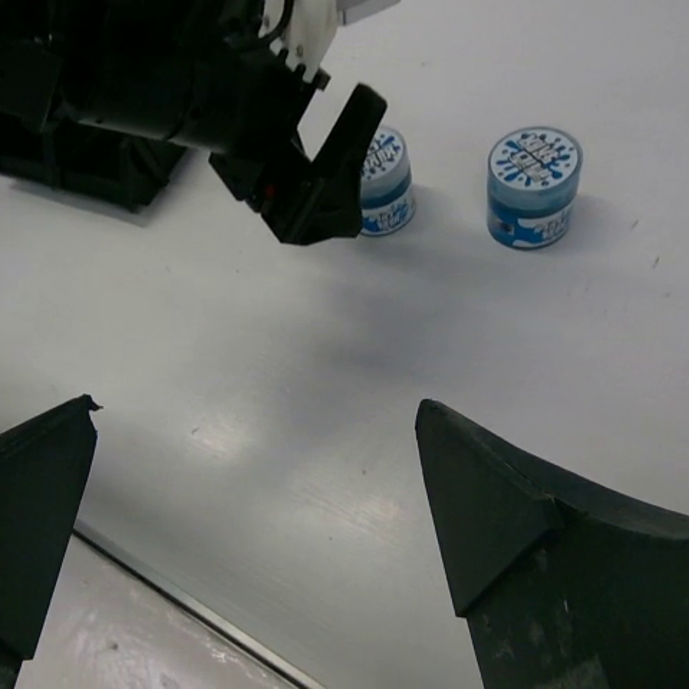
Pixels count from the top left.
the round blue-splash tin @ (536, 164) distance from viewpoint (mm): 402
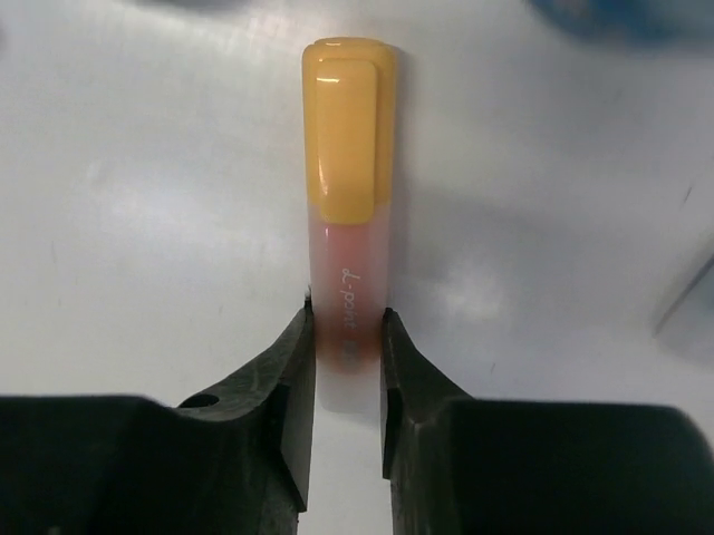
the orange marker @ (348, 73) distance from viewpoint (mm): 101
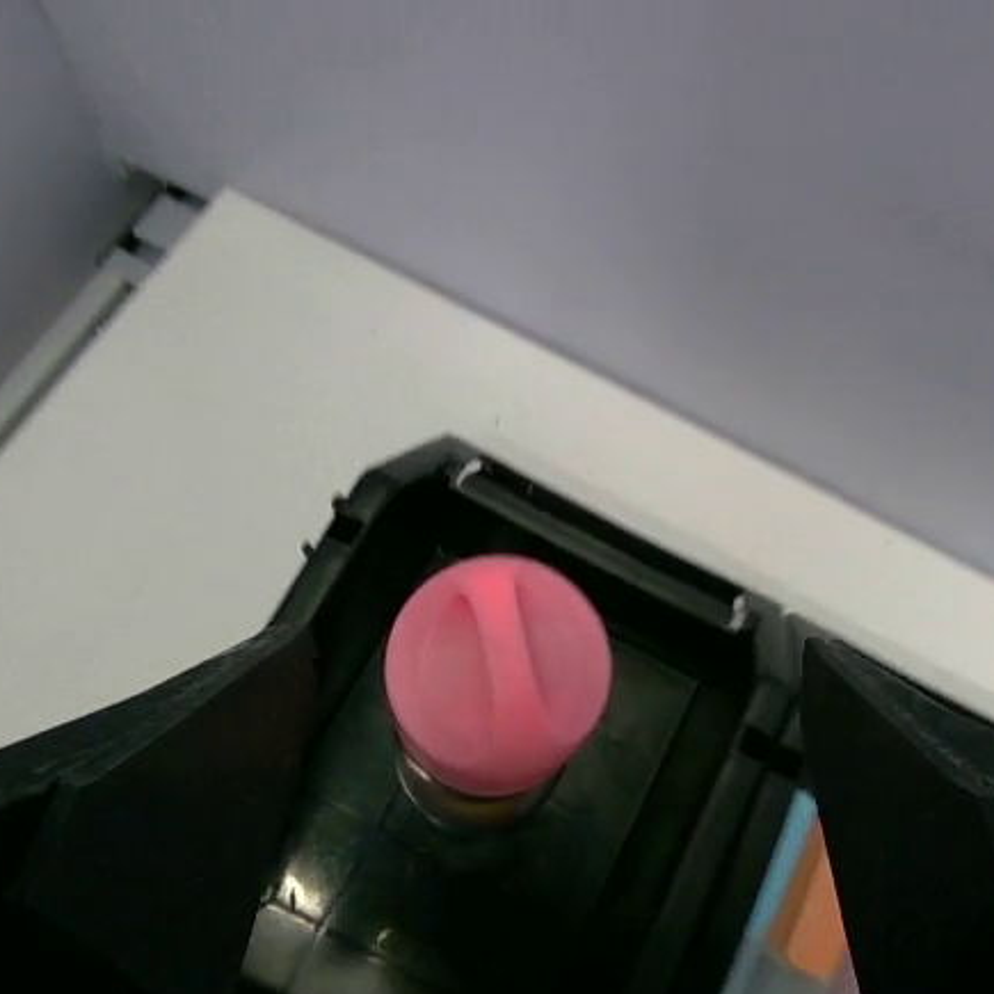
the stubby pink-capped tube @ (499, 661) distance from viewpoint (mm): 157
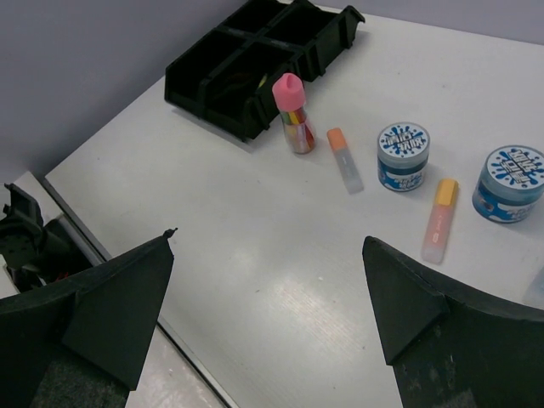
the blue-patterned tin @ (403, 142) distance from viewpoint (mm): 415
